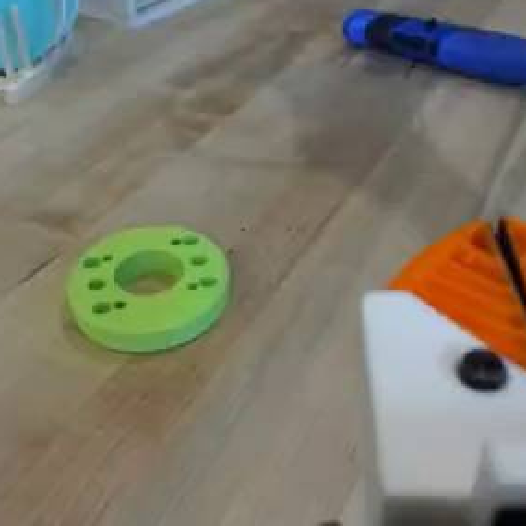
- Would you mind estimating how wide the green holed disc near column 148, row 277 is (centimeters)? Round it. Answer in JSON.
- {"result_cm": 9}
